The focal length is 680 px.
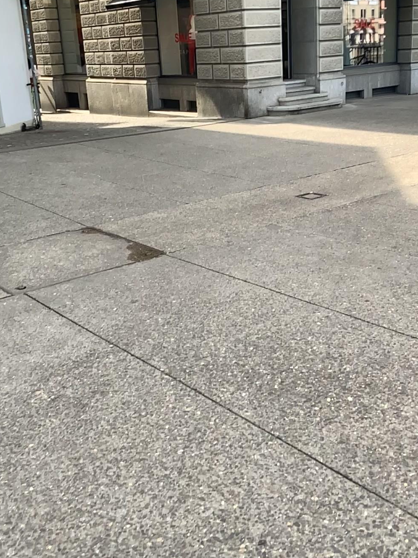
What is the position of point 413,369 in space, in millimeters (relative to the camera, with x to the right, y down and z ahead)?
(917, 405, 3048)

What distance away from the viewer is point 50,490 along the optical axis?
95.8 inches

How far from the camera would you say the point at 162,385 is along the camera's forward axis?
122 inches

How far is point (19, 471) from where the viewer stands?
255 cm

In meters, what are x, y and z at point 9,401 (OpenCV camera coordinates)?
(-0.88, 0.54, 3.06)

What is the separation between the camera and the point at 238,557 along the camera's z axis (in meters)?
2.06

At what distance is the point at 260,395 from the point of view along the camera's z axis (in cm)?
296

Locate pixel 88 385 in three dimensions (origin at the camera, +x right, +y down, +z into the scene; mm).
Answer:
(-546, 482, 3150)

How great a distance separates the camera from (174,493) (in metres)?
2.36

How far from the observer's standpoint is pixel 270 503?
7.48ft

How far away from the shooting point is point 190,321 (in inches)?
149

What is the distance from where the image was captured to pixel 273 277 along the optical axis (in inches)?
171

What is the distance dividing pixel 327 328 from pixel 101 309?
1353 millimetres

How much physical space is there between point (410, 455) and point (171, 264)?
8.64 feet
